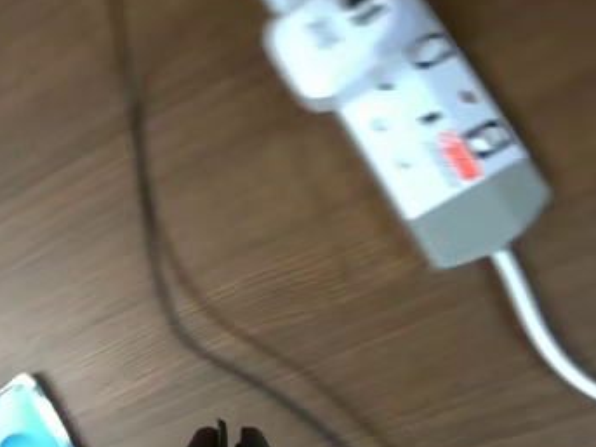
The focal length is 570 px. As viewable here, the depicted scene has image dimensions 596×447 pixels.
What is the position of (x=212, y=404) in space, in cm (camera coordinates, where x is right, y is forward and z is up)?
(-5.0, 31.9, -10.5)

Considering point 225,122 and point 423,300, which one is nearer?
point 423,300

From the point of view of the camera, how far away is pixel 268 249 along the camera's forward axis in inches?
12.71

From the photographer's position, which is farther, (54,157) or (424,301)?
(54,157)

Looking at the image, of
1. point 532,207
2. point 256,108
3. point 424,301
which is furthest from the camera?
point 256,108

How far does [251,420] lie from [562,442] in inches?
6.29

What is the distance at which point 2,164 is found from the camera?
0.351 m

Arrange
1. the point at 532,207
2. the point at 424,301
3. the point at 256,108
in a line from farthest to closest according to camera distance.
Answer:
the point at 256,108 → the point at 424,301 → the point at 532,207

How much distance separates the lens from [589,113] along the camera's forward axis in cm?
30.8

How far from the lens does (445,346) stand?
30.6 centimetres

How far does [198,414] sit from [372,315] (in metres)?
0.115

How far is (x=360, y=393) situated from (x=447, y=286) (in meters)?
0.074

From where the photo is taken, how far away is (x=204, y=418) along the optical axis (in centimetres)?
31.9

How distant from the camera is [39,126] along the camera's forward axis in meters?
0.350

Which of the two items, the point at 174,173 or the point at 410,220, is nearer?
the point at 410,220

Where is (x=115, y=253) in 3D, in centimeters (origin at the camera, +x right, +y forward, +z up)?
(-11.2, 33.5, -1.8)

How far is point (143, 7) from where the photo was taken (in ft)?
1.137

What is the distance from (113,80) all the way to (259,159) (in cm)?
10.8

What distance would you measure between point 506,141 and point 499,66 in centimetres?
4.8

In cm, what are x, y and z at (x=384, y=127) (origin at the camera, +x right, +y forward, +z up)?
(4.3, 29.5, 4.8)

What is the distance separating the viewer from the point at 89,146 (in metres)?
0.344

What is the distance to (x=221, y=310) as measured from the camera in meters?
0.323

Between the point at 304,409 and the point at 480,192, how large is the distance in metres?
0.147
